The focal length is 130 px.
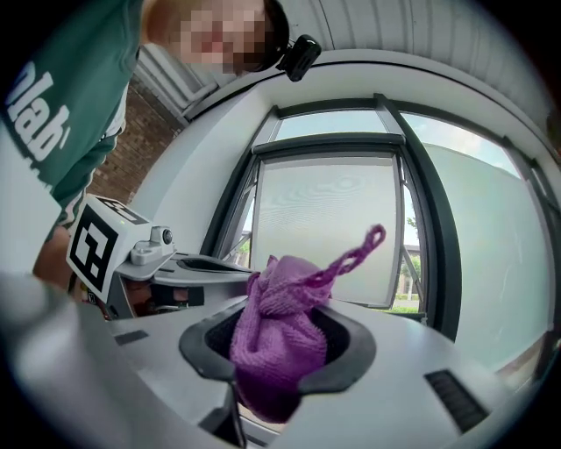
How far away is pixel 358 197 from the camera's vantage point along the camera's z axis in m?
0.565

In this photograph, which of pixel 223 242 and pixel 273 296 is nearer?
pixel 273 296

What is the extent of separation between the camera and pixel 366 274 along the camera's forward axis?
52.2cm

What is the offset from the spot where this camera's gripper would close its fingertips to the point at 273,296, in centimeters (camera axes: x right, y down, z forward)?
(0.2, -0.9, -2.6)

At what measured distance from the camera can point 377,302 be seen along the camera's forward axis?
0.489m

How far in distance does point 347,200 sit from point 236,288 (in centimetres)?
62.3

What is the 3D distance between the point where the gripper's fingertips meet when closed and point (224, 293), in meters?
0.043

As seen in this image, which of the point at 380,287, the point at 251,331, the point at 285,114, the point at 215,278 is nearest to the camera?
the point at 251,331

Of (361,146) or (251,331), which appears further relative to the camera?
(361,146)

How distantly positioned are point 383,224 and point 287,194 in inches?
19.68

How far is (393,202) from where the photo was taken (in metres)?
0.499

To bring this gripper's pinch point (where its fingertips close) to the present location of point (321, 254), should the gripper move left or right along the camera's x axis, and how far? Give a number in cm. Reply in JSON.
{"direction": "right", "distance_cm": 20.1}

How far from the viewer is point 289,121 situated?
0.937m

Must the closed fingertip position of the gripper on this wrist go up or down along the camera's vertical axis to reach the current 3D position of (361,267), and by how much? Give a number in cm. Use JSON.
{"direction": "down", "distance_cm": 12.1}

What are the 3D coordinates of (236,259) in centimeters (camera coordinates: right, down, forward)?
(-23.1, 15.9, 66.5)

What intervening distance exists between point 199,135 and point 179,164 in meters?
0.226

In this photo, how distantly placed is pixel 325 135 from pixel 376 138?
0.799 ft

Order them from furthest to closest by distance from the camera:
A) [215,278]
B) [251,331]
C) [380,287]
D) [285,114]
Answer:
[285,114] > [380,287] > [215,278] > [251,331]

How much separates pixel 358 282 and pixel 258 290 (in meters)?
0.611

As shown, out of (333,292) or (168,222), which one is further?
(333,292)

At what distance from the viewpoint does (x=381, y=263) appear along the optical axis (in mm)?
502

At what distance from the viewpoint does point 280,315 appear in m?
0.076

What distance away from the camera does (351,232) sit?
1.848ft

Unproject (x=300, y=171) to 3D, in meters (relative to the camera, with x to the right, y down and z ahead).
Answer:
(0.109, -0.314, 0.684)

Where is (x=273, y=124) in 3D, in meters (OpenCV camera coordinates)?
(-0.058, -0.835, 0.893)

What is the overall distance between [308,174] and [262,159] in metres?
0.294

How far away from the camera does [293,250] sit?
66.3 cm
